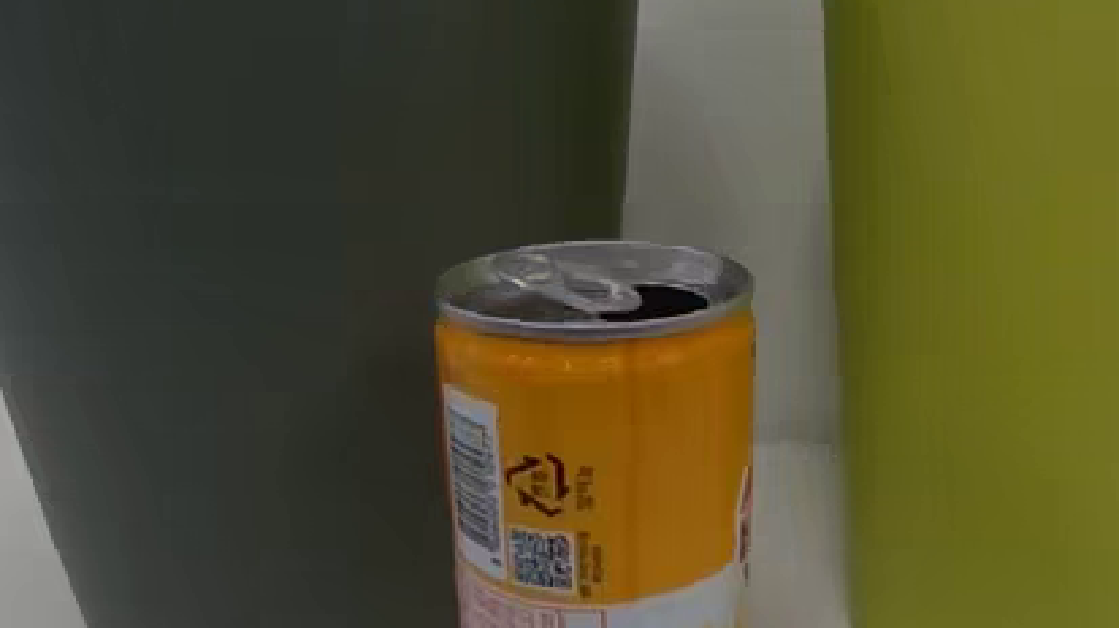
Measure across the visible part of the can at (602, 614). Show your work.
Real span ≈ 4.9 cm
Edges: (461, 614), (743, 614)
Span in the image = 743 - 461 = 282 px
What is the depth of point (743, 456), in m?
0.177
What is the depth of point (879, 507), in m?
0.275
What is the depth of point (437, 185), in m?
0.227
